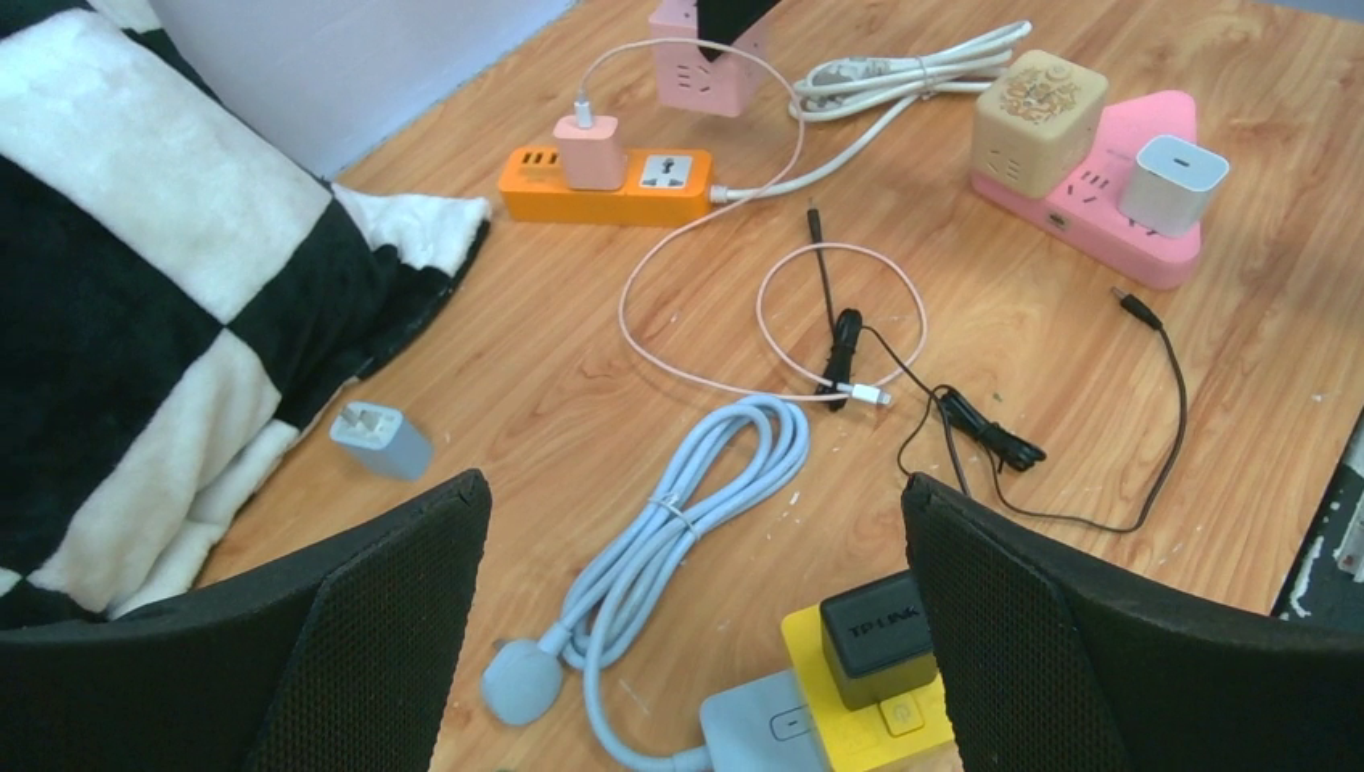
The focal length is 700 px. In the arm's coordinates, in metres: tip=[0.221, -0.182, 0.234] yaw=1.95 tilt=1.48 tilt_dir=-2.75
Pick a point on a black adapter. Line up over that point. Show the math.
Black adapter: at (879, 644)
Going straight down, the gripper lands at: (763, 684)
Offset right in the picture ~ 0.042 m
Offset up in the picture ~ -0.013 m (measured in the arm's xy plane; from this camera angle, the point appears above the landing spot)
Picture right, in the arm's axes = (cos(yaw), sin(yaw)) = (cos(1.95), sin(1.95)) = (-0.370, 0.929)
Picture up, in the arm's axes = (-sin(yaw), cos(yaw)) = (-0.929, -0.370)
Move = offset right * picture right + offset up * picture up = 0.042 * (-0.370, 0.929) + (-0.013) * (-0.929, -0.370) = (-0.003, 0.044) m
Goal = tip + move = (0.221, -0.182) + (-0.003, 0.044) = (0.218, -0.138) m
Length of the move = sqrt((-0.003)**2 + 0.044**2) = 0.044 m
Lined up before moving (within 0.02 m)? 0.044 >= 0.02, so no
